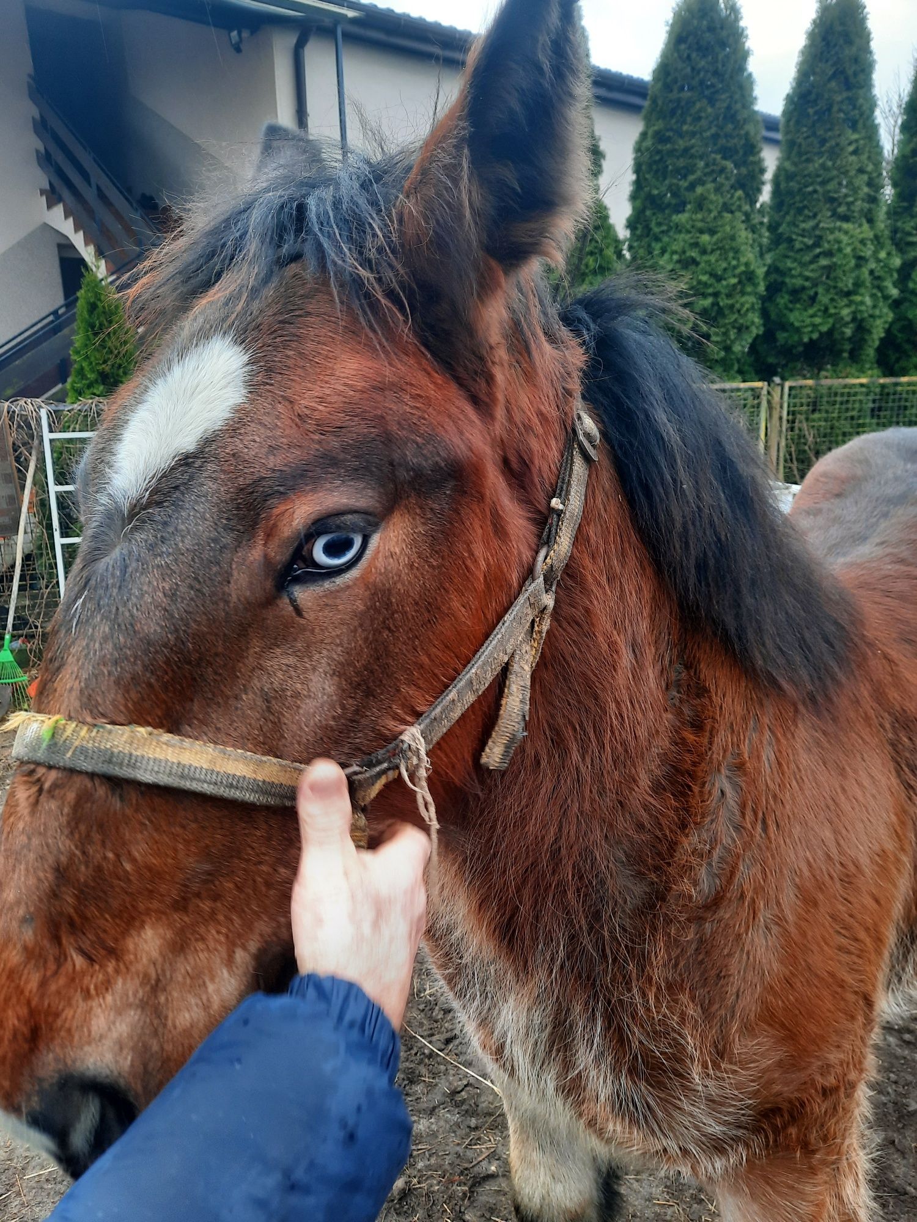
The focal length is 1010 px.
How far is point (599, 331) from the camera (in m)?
1.057
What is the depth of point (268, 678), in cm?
77.1
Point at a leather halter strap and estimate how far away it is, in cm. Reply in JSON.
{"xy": [392, 756], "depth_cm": 81.9}
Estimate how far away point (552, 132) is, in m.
0.818
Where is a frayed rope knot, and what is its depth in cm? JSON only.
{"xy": [419, 782], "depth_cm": 83.5}
